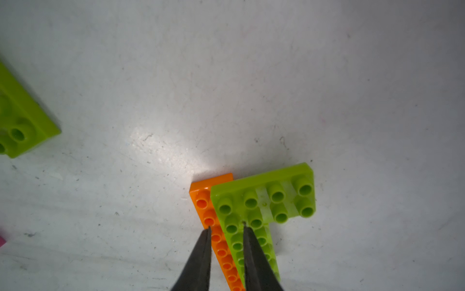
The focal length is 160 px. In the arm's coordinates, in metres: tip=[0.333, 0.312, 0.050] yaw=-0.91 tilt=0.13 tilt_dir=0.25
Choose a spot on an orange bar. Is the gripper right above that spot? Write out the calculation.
Orange bar: pixel (219, 242)
Spot straight below the gripper: (228, 226)
Error right in the image ~ -0.006 m
Error up in the image ~ -0.023 m
Image right, in the arm's axes = (cos(yaw), sin(yaw)) = (cos(-0.91), sin(-0.91)) = (0.614, -0.790)
Image up, in the arm's axes = (-sin(yaw), cos(yaw)) = (0.790, 0.614)
Move = error right * image right + error up * image up = -0.006 * (0.614, -0.790) + (-0.023) * (0.790, 0.614) = (-0.022, -0.009) m
Target = tip + move = (0.333, 0.312) + (-0.022, -0.009) = (0.311, 0.303) m
Length of the move = sqrt((-0.022)**2 + (-0.009)**2) = 0.024 m
Lined up (within 0.02 m)? 0.024 >= 0.02, so no
